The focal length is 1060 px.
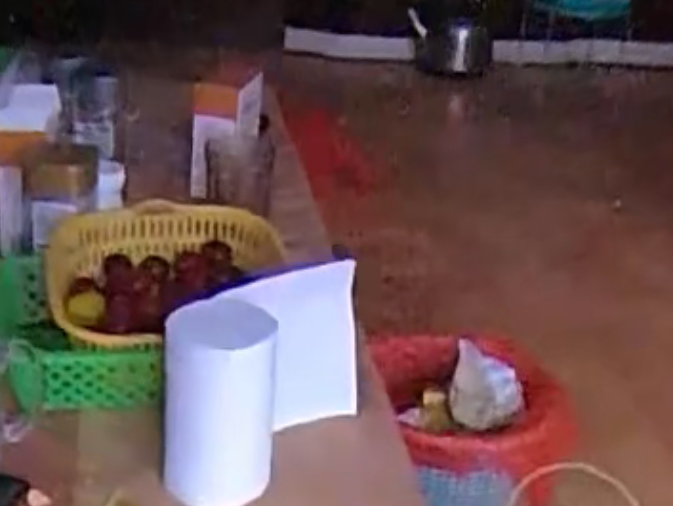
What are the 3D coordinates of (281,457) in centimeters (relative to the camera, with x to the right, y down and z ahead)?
(-4.5, 16.0, 83.9)

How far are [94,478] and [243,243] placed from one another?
0.908 ft

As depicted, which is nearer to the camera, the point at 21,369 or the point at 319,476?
the point at 21,369

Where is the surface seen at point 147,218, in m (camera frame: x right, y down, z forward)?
(-0.164, -0.030, 0.907)

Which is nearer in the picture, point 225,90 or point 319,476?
point 319,476

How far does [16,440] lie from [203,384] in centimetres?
14.0

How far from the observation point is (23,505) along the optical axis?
0.69 m

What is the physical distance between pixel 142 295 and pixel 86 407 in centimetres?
12.3

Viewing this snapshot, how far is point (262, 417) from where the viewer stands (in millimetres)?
713

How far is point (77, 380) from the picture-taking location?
76.8cm

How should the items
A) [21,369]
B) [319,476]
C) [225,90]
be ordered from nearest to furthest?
[21,369], [319,476], [225,90]

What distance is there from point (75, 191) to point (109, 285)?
0.11m

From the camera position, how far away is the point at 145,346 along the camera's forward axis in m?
0.76

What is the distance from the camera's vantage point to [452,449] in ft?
4.00

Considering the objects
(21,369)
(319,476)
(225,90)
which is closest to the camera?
(21,369)

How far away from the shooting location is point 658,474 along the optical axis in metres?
1.11

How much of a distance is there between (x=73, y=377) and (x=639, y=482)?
0.57 m

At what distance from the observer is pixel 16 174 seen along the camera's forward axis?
918 mm

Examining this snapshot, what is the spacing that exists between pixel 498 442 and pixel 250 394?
0.57 meters

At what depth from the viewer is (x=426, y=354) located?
1343 mm

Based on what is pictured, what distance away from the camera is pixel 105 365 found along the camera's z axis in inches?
29.99

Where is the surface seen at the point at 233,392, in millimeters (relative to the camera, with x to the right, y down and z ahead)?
(-68, 92, 698)
